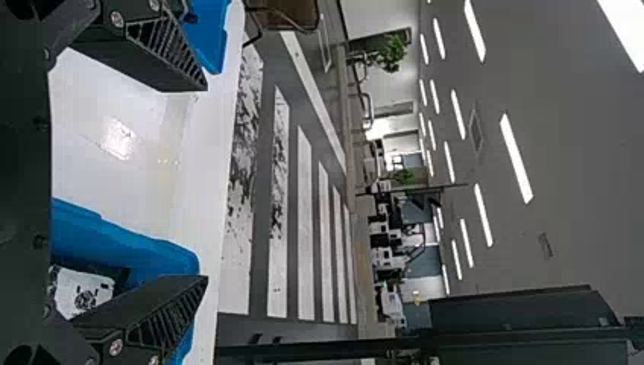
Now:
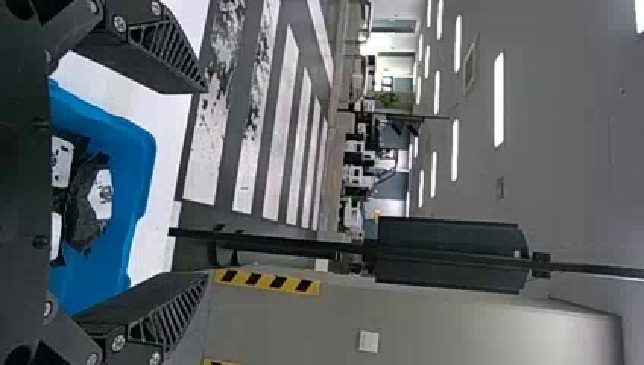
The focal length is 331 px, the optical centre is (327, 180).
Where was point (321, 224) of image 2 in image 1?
[359, 316]
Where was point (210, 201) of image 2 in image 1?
[244, 310]
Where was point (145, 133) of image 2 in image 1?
[188, 253]
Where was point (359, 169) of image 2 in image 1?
[388, 250]
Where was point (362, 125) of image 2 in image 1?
[382, 205]
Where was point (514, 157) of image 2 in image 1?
[548, 211]
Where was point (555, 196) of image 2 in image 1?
[613, 246]
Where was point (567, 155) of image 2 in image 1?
[610, 200]
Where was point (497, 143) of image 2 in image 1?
[527, 199]
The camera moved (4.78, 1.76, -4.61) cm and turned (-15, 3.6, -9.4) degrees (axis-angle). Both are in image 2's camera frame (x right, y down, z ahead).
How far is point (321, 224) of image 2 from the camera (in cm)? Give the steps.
Match in image 1: (359, 316)
Lens distortion: small
Without the rotation = (359, 316) rotated by (15, -3.6, 9.4) degrees = (322, 224)
Disparity in x = 322 - 321 = 1 px, too small to triangulate
Depth by eye ~ 704.8 cm
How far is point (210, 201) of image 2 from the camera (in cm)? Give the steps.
Match in image 1: (244, 310)
Lens distortion: small
Without the rotation = (244, 310) rotated by (15, -3.6, 9.4) degrees = (215, 203)
Disparity in x = 215 - 210 = 5 px, too small to triangulate
Depth by eye ~ 233.7 cm
